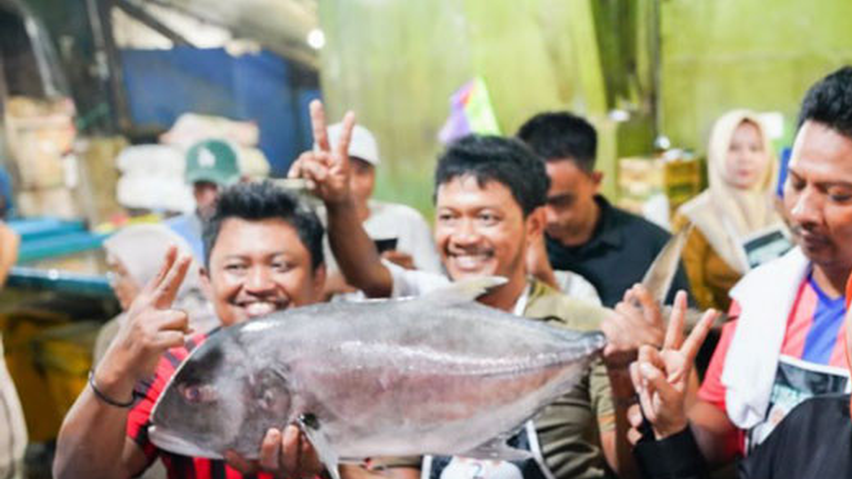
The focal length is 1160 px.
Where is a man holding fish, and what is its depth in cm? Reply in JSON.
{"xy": [572, 448], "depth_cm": 182.5}
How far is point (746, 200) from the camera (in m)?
2.264
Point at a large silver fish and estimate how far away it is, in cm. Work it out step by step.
Pixel: (373, 378)
Edge pixels: (160, 397), (596, 355)
Size in the image = √((596 - 160)² + (397 - 355)²) = 438 px
Actual size ≈ 60.5 cm
Depth = focal length × actual size / size in the image = 1160 × 60.5 / 438 = 160.2 cm
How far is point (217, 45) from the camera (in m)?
2.441
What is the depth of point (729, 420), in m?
1.830
